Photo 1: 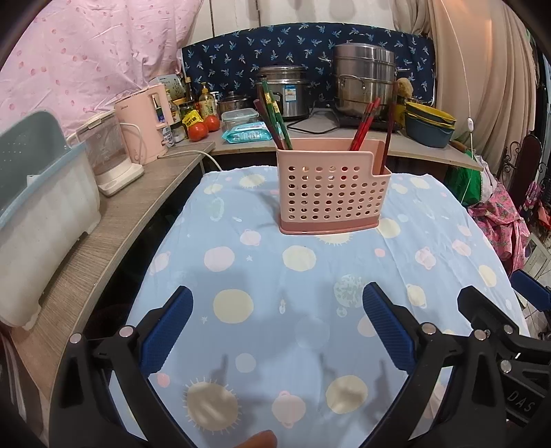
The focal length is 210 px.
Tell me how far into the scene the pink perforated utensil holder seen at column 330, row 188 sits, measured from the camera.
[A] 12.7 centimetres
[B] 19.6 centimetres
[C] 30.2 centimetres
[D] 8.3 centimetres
C
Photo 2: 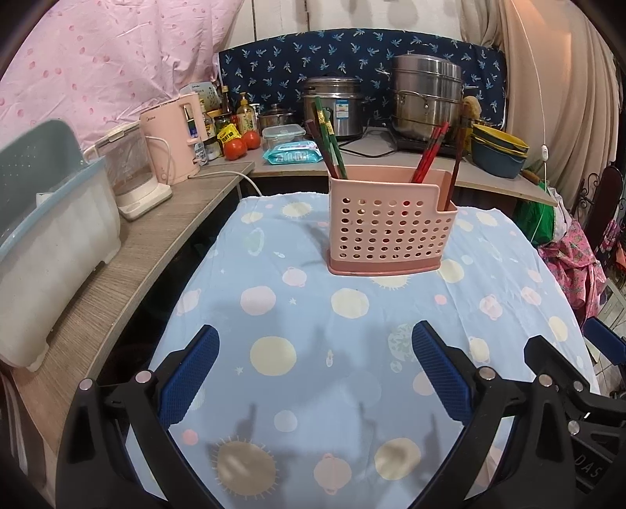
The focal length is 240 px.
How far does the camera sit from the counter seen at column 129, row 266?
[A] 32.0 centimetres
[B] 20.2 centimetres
A
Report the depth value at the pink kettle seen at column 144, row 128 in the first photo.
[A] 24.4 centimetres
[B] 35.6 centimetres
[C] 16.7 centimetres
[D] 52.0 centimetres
D
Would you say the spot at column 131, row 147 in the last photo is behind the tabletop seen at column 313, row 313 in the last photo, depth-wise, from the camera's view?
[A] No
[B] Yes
B
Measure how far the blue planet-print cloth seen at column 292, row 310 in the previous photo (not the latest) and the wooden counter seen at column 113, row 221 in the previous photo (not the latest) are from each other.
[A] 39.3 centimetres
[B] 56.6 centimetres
A
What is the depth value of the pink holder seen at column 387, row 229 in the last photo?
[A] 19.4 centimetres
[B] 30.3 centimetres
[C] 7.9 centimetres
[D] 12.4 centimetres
B
